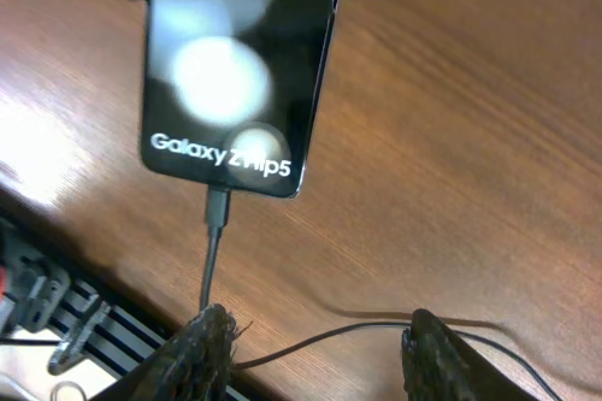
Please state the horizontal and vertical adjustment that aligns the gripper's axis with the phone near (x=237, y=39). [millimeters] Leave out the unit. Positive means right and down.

[-32, -60]

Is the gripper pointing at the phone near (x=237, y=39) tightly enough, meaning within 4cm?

nope

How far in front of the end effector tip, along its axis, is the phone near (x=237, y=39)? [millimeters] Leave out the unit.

84

